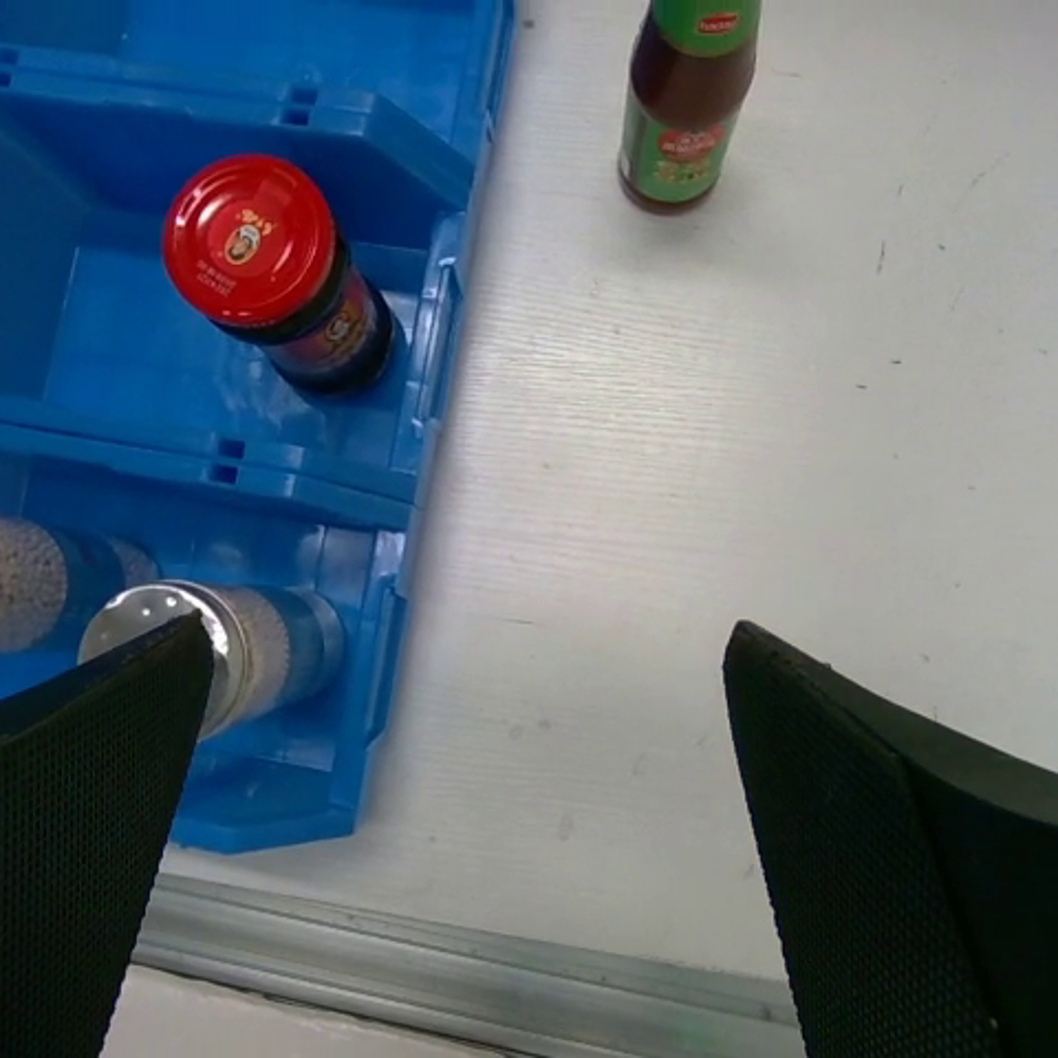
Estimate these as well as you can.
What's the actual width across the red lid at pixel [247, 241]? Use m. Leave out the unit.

0.064

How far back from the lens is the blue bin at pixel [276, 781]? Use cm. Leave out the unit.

41.3

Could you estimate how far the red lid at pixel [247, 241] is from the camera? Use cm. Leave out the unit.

32.4

